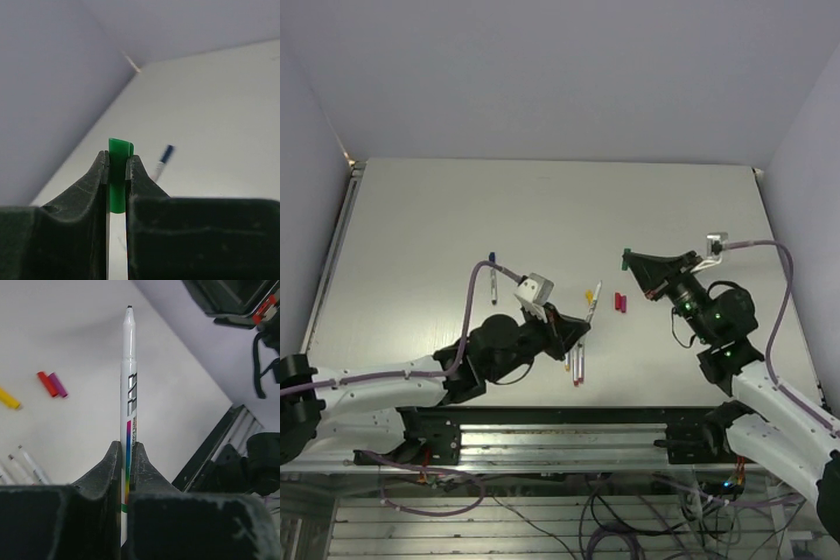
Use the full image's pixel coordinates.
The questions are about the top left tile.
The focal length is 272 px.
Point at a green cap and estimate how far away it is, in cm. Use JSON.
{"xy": [120, 149], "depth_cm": 14.6}
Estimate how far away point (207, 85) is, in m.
0.637
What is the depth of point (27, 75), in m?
0.788
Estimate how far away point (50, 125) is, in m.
0.840
